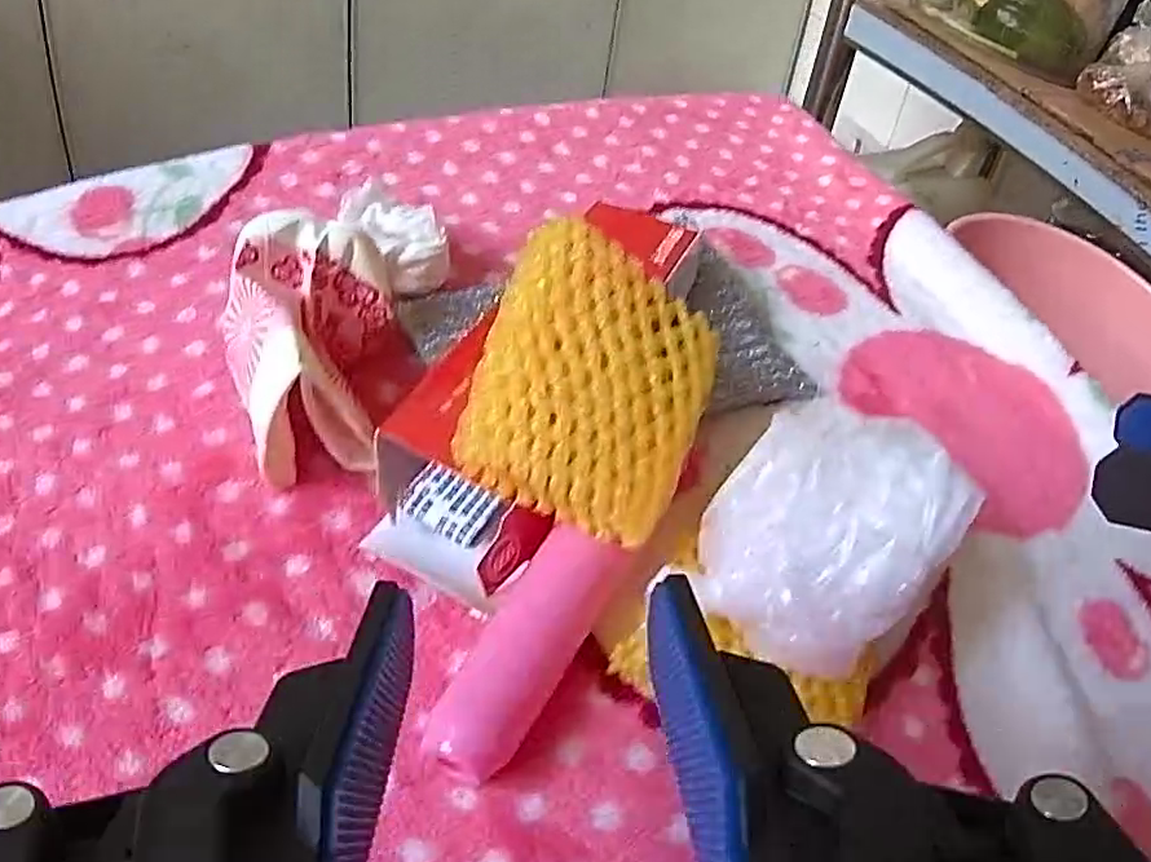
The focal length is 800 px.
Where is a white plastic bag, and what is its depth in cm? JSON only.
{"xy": [825, 540], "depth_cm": 15.8}
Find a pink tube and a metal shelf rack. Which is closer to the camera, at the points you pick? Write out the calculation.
Pink tube: at (528, 667), depth ≈ 17.2 cm
Metal shelf rack: at (1123, 145), depth ≈ 46.5 cm
Depths: 17.2 < 46.5
Closer to the camera: pink tube
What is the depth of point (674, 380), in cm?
20.6
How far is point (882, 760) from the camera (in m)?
0.074
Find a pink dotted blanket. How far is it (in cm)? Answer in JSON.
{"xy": [23, 558], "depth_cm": 18.7}
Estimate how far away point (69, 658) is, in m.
0.170
